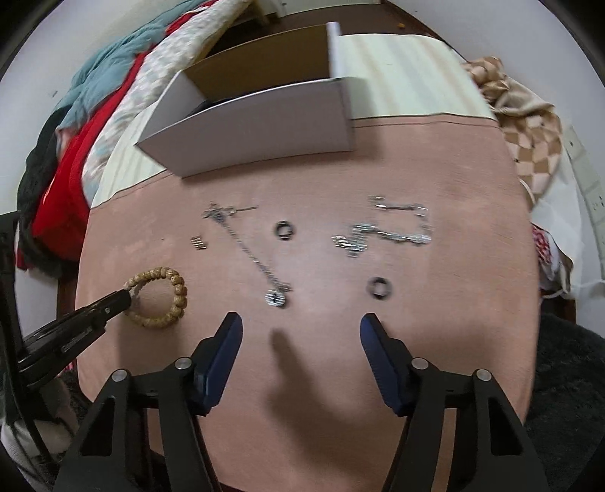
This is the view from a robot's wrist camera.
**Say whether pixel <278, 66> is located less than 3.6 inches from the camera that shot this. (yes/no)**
no

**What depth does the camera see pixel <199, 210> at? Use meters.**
approx. 0.196 meters

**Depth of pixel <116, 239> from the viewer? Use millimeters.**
approx. 232 millimeters

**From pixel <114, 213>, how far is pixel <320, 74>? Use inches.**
approx. 12.6 inches

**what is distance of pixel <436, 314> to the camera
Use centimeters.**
approx. 12.6 centimeters

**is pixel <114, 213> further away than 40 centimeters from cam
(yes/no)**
no

